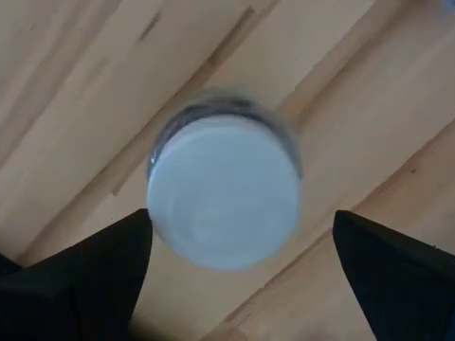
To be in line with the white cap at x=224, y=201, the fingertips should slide 0.4 inches left.
